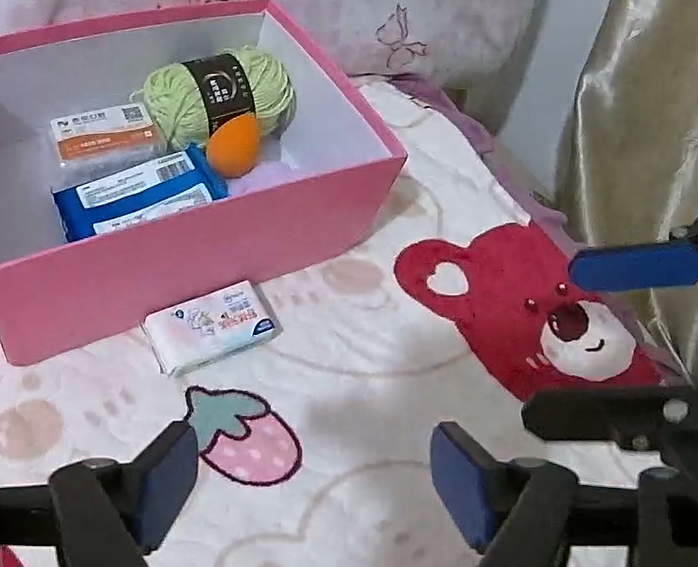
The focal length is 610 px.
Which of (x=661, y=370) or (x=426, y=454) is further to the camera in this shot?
(x=661, y=370)

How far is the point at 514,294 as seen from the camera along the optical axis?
511 mm

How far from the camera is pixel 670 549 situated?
0.068m

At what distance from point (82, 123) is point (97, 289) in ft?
0.570

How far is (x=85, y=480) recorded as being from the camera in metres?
0.089

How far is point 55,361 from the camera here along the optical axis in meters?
0.360

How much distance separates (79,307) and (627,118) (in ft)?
2.361

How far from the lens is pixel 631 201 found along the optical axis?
818 mm

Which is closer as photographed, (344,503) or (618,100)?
(344,503)

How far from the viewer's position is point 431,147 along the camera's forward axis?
1.917 feet

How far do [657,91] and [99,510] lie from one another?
0.834 metres

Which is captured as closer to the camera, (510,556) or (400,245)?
(510,556)

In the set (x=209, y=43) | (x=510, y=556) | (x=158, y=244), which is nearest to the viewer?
(x=510, y=556)

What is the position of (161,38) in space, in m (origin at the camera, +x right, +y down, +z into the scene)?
(-0.147, -0.198, 0.444)

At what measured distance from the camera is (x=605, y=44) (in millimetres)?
702

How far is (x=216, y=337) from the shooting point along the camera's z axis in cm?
38.9

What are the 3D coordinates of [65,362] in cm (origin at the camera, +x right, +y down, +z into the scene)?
(-18.3, 5.0, 36.2)

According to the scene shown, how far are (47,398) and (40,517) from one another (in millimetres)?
297

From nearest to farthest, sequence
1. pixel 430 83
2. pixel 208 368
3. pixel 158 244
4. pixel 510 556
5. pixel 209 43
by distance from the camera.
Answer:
1. pixel 510 556
2. pixel 158 244
3. pixel 208 368
4. pixel 209 43
5. pixel 430 83

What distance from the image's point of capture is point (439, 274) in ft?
1.642

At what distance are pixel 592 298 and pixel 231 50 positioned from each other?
1.282ft

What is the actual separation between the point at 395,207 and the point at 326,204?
0.446 feet

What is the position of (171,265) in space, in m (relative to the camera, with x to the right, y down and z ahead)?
(-0.106, -0.011, 0.354)
